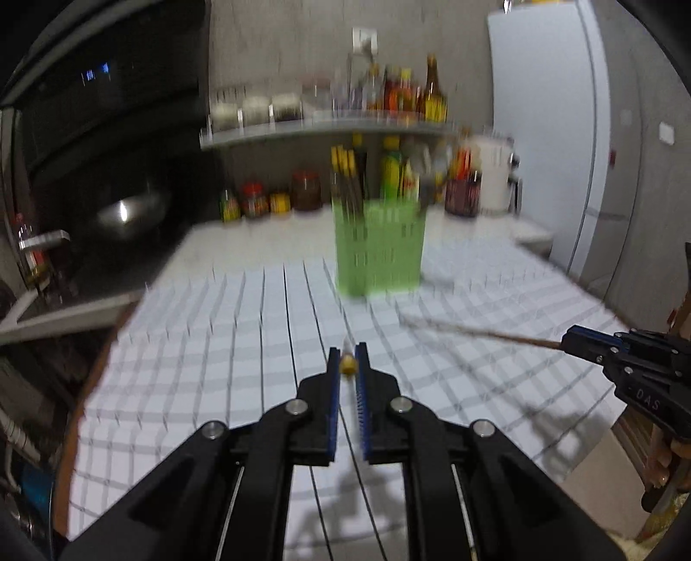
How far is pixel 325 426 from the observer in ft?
0.240

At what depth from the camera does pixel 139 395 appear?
0.799 ft

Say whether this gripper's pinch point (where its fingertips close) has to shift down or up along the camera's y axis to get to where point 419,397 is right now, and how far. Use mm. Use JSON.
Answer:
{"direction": "down", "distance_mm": 78}

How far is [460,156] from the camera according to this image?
2.218ft

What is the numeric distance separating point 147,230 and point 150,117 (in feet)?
1.300

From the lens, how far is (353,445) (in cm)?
21.7

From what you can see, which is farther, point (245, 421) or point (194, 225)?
point (194, 225)

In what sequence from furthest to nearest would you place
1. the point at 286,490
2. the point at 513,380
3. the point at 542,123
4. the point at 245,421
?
the point at 542,123, the point at 513,380, the point at 245,421, the point at 286,490

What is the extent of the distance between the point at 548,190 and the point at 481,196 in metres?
0.266

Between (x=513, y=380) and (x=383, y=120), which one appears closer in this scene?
(x=513, y=380)

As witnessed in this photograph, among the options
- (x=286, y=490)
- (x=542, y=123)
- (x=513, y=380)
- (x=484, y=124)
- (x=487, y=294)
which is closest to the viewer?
(x=286, y=490)

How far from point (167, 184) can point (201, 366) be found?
719 mm

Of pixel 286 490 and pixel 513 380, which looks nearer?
pixel 286 490

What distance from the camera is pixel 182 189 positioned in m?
0.716

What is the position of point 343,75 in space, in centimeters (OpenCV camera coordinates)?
(-0.2, -61.8, 57.7)

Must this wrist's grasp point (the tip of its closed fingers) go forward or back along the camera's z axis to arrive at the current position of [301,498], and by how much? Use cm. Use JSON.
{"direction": "forward", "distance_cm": 4.1}

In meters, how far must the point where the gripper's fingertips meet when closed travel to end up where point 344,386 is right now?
0.162

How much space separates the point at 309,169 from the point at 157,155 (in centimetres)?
52.5

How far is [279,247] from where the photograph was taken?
0.611 metres

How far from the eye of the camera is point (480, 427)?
6.4 centimetres

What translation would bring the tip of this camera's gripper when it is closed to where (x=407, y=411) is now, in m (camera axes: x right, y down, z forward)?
(0.020, 0.003, -0.055)

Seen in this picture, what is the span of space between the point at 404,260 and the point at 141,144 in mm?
879

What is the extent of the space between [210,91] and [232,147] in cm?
22.5

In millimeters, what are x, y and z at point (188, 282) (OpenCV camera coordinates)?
(-329, -19, 490)

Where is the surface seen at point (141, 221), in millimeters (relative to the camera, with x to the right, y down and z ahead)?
(-530, -183, 528)

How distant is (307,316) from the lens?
38.0 centimetres

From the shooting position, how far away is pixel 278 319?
375 mm
